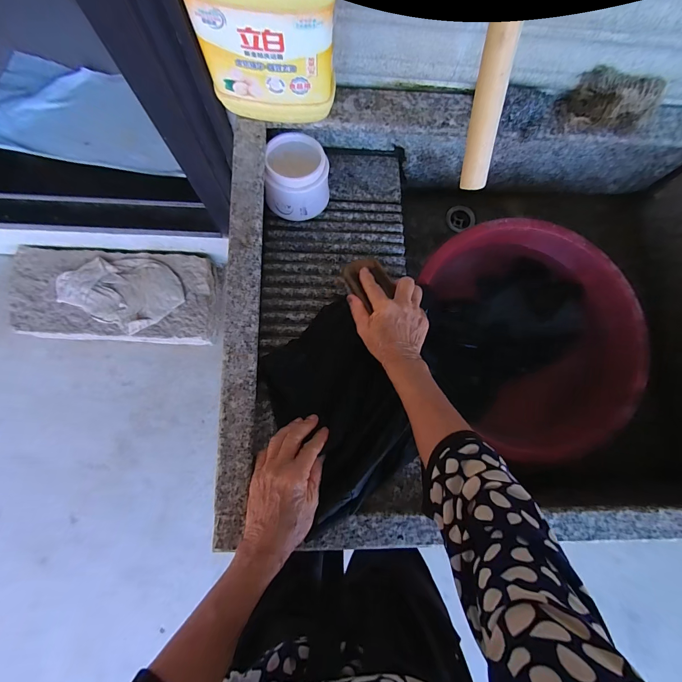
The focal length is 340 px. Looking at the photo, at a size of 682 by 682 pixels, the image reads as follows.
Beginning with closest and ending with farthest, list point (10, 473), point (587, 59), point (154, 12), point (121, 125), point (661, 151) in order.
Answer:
point (154, 12) → point (587, 59) → point (661, 151) → point (121, 125) → point (10, 473)

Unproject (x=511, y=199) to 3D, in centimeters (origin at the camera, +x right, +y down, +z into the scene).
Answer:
(34.0, -28.1, 66.9)

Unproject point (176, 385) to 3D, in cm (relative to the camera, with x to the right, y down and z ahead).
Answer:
(-56.4, 15.3, 115.2)

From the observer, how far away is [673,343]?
2.012 ft

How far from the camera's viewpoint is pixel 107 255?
3.459ft

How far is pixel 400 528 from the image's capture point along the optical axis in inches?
14.86

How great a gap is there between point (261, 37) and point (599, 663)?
1.770 feet

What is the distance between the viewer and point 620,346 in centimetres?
51.2

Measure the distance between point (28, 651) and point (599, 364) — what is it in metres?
1.811

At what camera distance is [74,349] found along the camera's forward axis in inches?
43.45

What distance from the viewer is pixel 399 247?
523mm

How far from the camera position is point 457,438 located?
1.053 feet

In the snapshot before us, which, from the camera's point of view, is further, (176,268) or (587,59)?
(176,268)

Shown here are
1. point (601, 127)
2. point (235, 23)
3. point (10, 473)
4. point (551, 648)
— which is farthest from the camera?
point (10, 473)

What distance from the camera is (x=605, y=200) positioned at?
2.343ft

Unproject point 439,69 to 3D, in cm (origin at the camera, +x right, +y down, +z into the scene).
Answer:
(13.0, -35.7, 44.1)

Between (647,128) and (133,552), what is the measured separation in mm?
1638

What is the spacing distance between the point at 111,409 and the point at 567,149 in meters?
1.376

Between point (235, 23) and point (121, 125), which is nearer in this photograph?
point (235, 23)

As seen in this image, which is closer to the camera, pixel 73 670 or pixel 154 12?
pixel 154 12

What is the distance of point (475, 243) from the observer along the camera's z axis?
20.98 inches

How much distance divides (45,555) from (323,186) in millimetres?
1379

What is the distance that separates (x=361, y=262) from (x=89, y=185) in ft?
3.435
